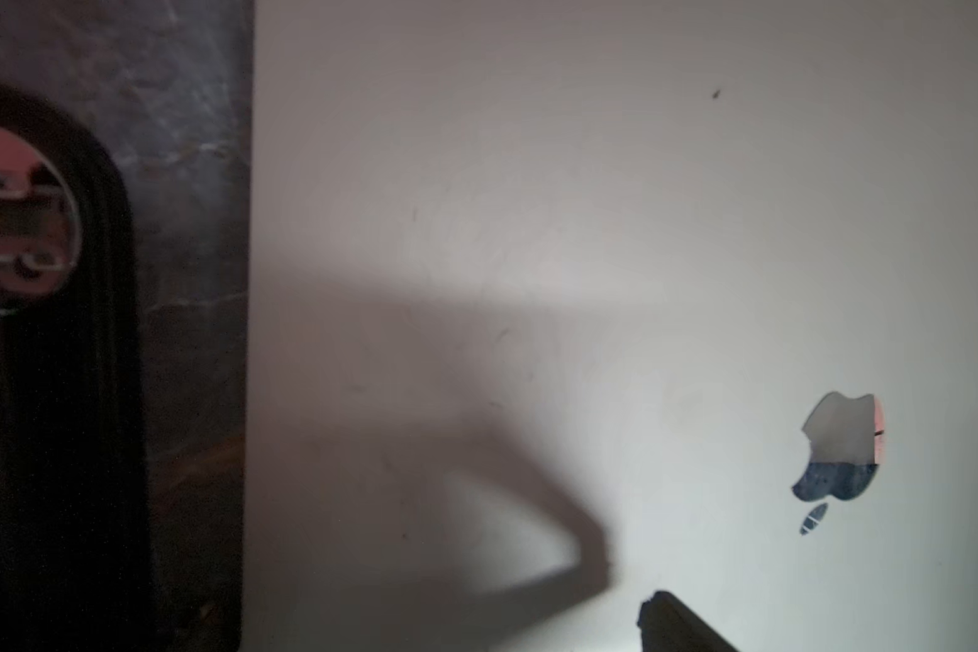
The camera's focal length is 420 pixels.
Aligning the TCP with the laptop lid at x=555, y=262 requires a shift to the right.
The fingertips would draw even with the laptop lid at x=555, y=262 after a forward move of 2.6 centimetres.
In the camera picture, the vertical way to aim at the laptop lid at x=555, y=262 is up.
